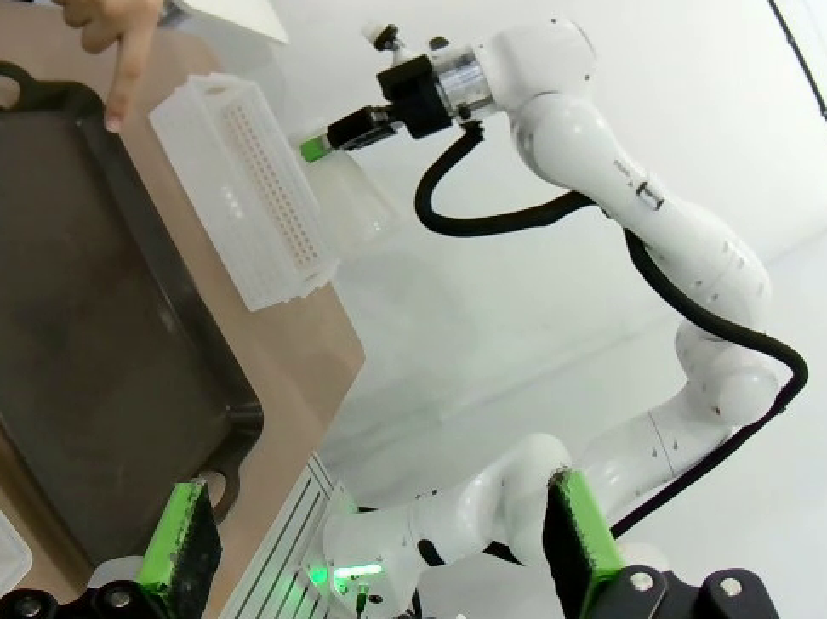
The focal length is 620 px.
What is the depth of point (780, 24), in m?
1.15
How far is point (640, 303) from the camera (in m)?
1.53
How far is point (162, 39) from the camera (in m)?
0.78
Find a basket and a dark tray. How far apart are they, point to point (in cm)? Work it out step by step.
Basket: pixel (237, 198), depth ~ 67.4 cm
Dark tray: pixel (97, 356), depth ~ 45.7 cm
Offset in the image plane ~ 17.4 cm
Depth offset = 67.4 - 45.7 = 21.7 cm
Straight-line distance = sqrt(offset in the image plane**2 + depth offset**2) = sqrt(17.4**2 + 21.7**2) = 27.8 cm
